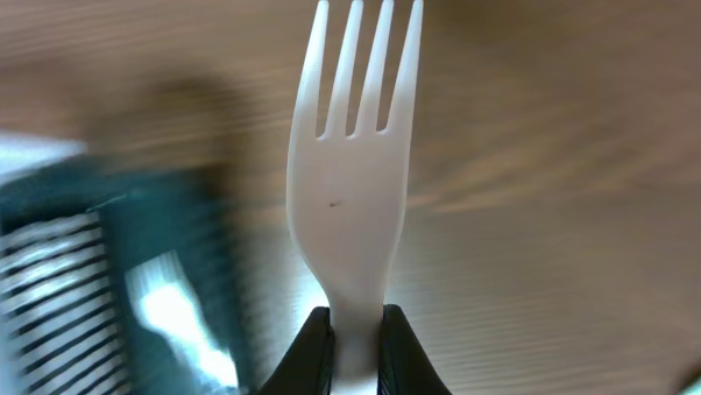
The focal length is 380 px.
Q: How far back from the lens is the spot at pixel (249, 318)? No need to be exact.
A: 30 centimetres
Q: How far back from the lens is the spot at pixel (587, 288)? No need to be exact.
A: 27 centimetres
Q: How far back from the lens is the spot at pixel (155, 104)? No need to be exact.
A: 29 centimetres
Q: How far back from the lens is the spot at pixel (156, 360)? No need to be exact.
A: 31 centimetres
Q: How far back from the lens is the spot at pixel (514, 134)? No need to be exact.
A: 26 centimetres
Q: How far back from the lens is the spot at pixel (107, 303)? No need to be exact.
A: 29 centimetres
